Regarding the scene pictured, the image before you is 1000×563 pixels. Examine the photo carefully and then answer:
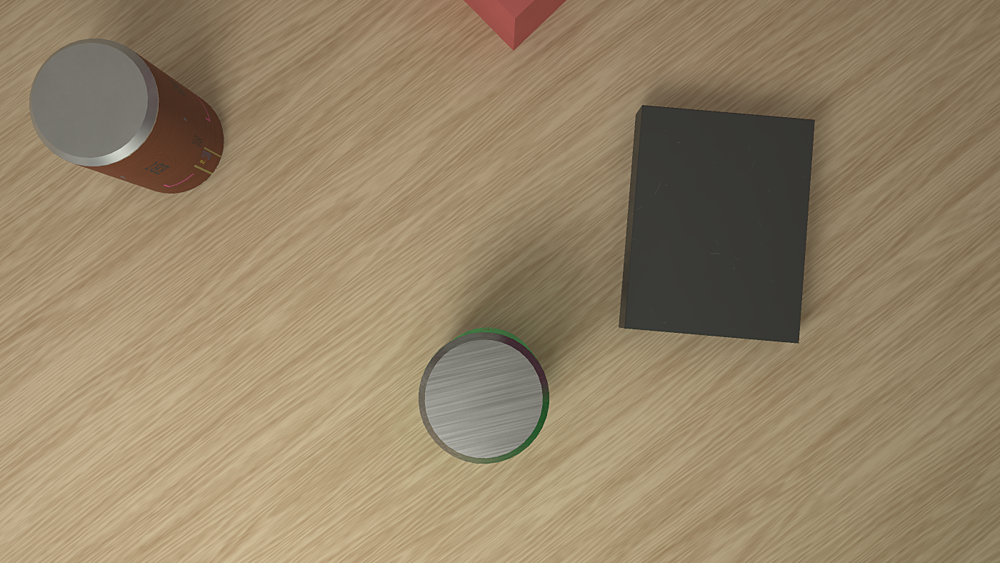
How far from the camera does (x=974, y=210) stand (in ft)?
1.737

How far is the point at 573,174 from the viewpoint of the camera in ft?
1.742

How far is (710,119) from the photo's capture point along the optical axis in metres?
0.506

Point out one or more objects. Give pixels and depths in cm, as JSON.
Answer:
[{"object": "box", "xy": [717, 223], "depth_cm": 50.3}]

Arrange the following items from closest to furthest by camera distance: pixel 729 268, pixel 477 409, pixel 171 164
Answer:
pixel 477 409 < pixel 171 164 < pixel 729 268

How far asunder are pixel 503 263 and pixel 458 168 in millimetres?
75

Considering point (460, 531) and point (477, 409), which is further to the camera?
point (460, 531)

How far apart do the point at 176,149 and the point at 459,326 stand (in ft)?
0.711

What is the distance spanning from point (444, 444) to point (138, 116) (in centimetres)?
25.4

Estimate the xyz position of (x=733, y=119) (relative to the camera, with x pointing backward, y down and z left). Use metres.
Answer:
(-0.506, -0.110, -0.159)

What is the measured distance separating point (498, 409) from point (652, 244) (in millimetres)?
166

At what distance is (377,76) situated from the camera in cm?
53.4

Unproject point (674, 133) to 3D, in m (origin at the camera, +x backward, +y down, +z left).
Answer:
(-0.505, -0.100, -0.119)

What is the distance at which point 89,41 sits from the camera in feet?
1.392

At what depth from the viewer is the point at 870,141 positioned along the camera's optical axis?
53.1 cm

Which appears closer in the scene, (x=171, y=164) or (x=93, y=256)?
(x=171, y=164)

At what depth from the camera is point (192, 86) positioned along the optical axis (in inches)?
21.01

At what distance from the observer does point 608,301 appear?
1.731ft
